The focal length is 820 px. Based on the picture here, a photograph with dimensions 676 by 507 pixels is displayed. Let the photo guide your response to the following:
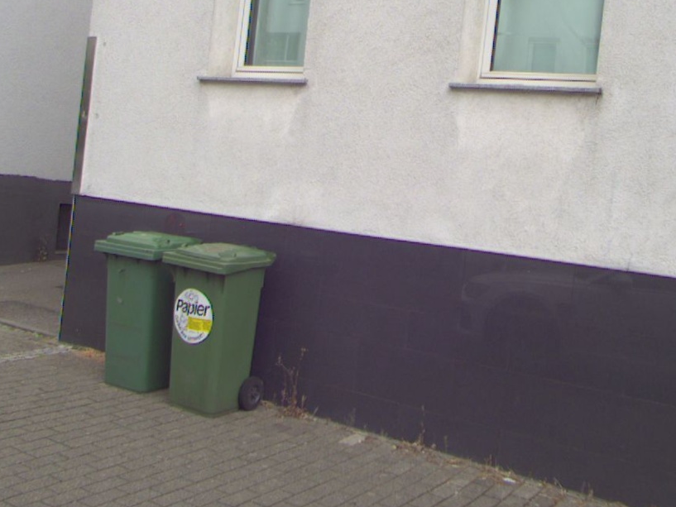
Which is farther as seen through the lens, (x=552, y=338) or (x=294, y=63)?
(x=294, y=63)

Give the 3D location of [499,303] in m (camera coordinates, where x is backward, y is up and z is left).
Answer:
(-4.33, -0.25, -0.86)

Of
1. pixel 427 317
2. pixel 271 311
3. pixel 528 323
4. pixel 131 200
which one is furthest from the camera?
pixel 131 200

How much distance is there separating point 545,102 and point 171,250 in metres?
2.35

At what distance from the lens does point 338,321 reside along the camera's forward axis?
4.81 m

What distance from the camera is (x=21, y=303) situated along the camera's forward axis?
7409mm

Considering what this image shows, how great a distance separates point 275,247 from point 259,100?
0.92 metres

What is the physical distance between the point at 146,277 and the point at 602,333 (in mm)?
2611

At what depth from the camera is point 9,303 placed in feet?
24.2

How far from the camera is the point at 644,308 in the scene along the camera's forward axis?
3.90 meters

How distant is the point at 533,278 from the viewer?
13.7 ft

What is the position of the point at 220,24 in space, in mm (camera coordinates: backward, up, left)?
(-5476, 1496, 794)

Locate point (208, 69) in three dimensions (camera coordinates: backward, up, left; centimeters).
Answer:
(-541, 118, 85)

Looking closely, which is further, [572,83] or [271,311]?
[271,311]

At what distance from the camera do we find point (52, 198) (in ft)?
30.8

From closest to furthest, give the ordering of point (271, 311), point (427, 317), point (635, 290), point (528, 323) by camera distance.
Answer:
point (635, 290)
point (528, 323)
point (427, 317)
point (271, 311)

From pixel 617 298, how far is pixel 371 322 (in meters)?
1.38

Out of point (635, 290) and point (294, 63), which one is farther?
point (294, 63)

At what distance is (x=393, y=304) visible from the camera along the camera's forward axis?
4.62 m

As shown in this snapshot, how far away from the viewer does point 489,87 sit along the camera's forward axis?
4637 millimetres

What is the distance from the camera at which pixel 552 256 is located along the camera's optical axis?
13.7 feet

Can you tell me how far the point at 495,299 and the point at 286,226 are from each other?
56.0 inches

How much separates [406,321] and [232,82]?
190 centimetres
